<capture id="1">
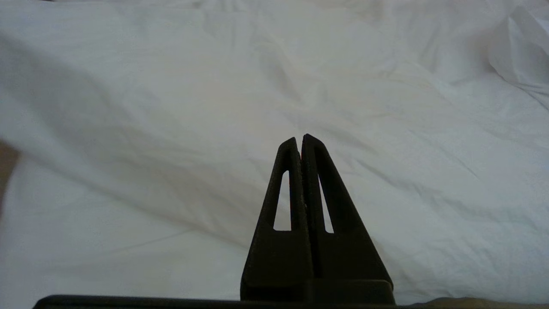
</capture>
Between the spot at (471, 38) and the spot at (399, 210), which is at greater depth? the spot at (471, 38)
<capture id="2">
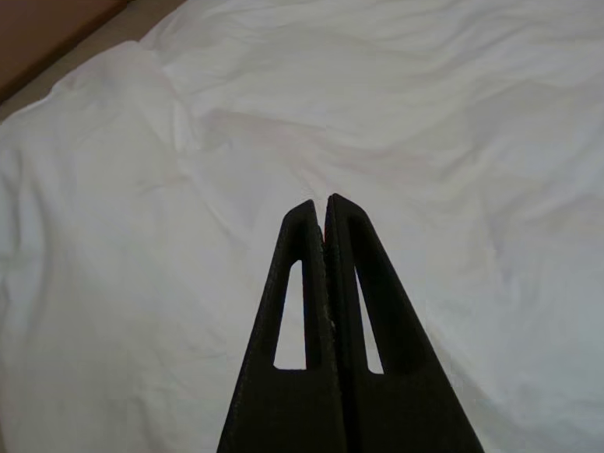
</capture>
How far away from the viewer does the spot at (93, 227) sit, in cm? 38.7 cm
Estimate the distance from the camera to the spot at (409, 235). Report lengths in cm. 45.6 cm
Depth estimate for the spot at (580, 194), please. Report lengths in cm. 57.7 cm
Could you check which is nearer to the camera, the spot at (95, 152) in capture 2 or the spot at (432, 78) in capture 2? the spot at (95, 152) in capture 2
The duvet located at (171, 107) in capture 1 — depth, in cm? 35.5 cm
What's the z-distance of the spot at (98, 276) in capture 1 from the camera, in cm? 32.9 cm
